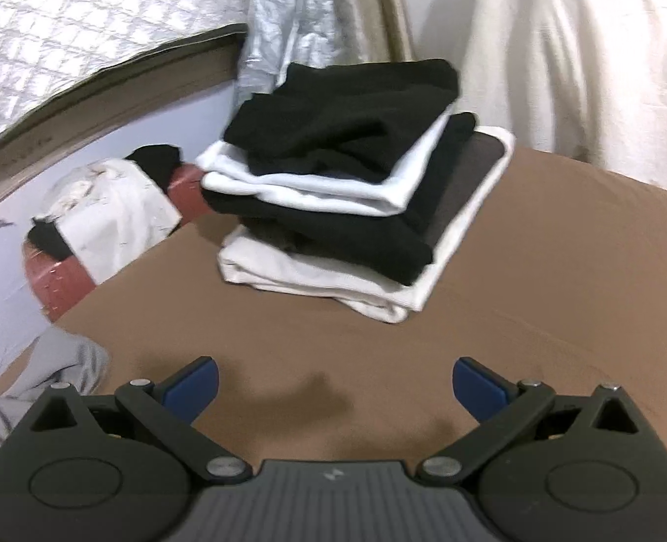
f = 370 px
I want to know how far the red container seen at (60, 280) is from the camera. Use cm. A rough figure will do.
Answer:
54 centimetres
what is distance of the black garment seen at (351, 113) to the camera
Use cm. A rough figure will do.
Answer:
36 centimetres
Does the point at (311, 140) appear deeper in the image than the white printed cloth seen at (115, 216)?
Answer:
No
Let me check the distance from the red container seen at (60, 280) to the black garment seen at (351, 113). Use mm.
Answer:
574 millimetres
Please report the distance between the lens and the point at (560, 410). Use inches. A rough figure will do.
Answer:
3 inches
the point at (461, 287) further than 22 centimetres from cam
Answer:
Yes
